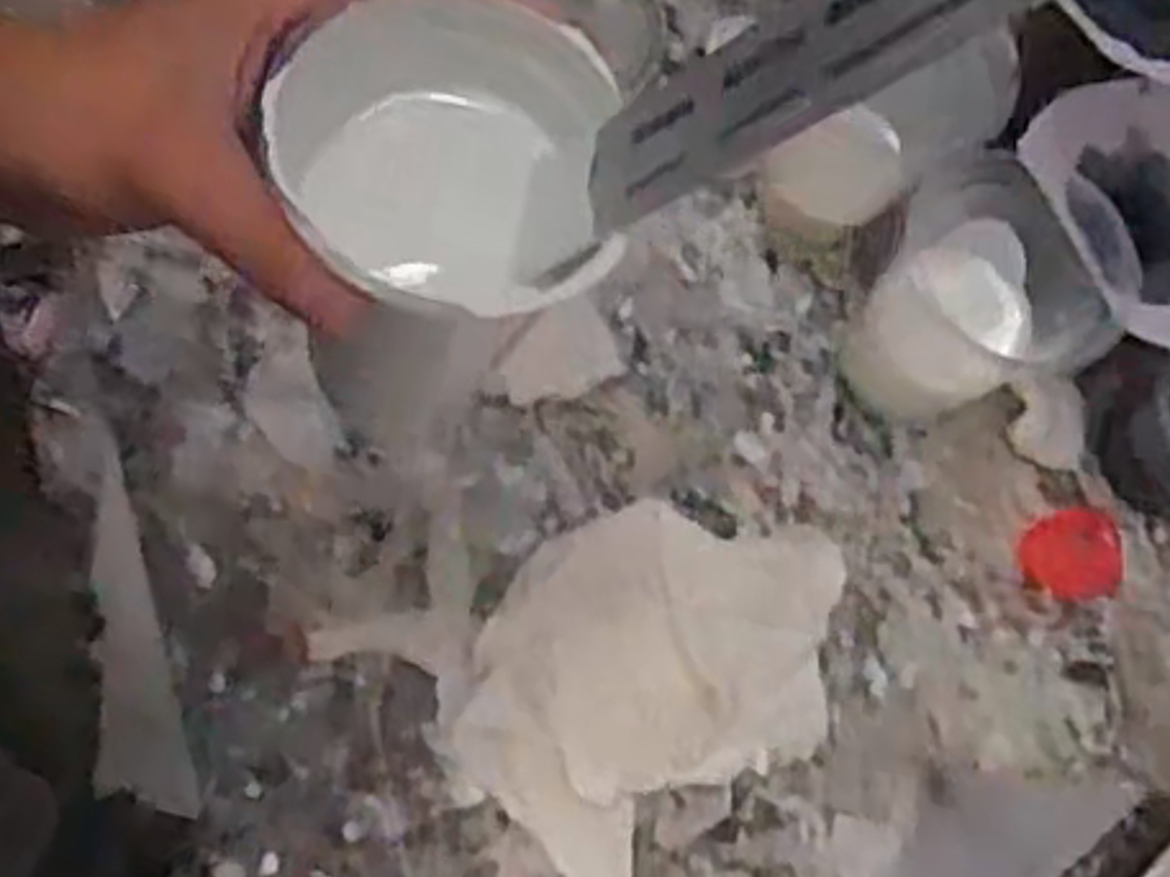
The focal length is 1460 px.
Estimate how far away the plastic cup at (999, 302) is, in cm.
61.5
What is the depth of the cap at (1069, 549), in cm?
63.2
